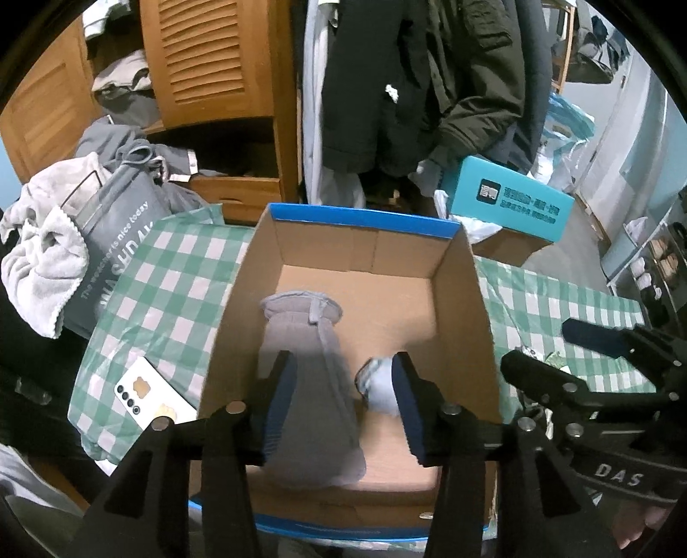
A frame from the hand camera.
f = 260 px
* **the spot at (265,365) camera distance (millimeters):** 244
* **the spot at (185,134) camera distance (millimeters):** 719
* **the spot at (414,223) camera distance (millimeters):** 281
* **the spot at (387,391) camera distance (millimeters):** 243
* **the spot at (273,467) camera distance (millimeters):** 209
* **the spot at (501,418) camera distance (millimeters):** 155
